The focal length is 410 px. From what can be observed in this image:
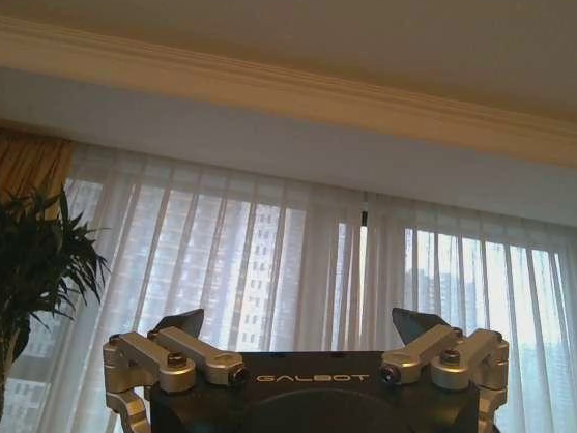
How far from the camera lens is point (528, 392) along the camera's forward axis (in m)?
2.44

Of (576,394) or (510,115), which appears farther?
(576,394)

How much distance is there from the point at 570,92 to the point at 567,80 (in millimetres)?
93

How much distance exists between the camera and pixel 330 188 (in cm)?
275.0

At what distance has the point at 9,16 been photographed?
175.9cm

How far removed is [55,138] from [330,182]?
5.495 ft

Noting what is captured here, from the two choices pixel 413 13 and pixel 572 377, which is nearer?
pixel 413 13

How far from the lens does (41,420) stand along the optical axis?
6.714ft

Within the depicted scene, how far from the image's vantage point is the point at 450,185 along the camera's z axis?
7.627 ft

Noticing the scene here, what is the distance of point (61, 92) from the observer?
188.6 centimetres

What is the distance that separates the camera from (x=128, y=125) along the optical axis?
2.11 meters

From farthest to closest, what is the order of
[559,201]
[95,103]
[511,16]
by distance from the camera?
1. [559,201]
2. [95,103]
3. [511,16]

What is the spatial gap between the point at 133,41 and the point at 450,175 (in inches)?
67.27

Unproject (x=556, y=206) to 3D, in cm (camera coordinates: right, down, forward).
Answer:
(154.6, -5.7, 238.2)

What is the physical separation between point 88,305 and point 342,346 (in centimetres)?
147.2

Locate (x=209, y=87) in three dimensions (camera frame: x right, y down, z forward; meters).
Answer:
(-0.359, -0.585, 1.843)

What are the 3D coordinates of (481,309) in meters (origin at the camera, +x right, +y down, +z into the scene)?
(1.220, 0.589, 2.606)

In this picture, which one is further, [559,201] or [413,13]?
[559,201]

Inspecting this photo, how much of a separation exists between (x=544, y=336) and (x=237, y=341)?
1922mm

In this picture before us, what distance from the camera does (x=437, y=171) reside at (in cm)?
218.8

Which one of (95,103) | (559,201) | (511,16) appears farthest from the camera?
(559,201)

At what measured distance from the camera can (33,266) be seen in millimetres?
1585

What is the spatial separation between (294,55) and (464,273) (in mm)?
1787
